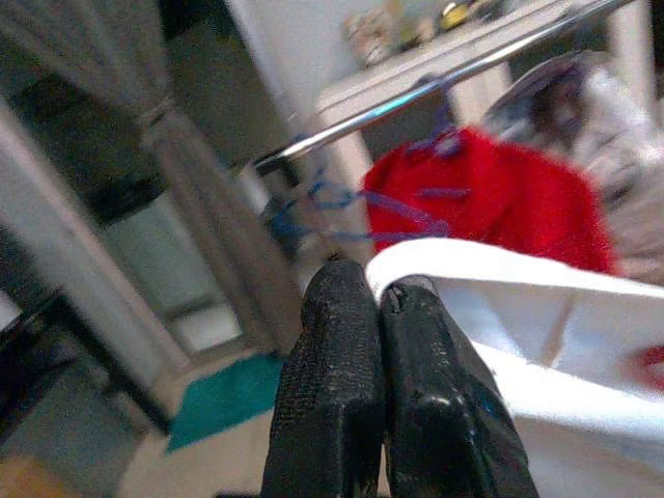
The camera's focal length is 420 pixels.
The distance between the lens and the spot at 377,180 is 0.682 m.
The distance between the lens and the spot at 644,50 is 0.918 m.
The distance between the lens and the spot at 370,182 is 0.693 m.
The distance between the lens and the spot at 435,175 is 0.607 m.
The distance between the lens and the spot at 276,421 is 0.062 m.
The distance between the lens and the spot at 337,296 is 0.074 m.
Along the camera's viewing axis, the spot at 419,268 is 0.088 m out.
